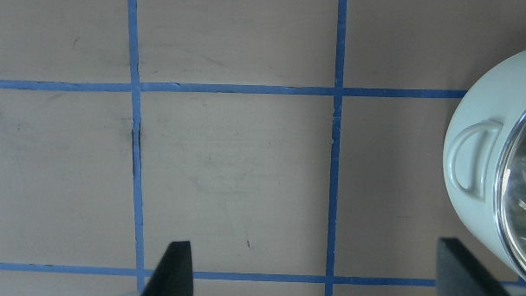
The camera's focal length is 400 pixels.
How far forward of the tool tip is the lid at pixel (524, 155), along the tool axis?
Approx. 18.6 centimeters.
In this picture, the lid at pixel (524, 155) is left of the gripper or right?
right
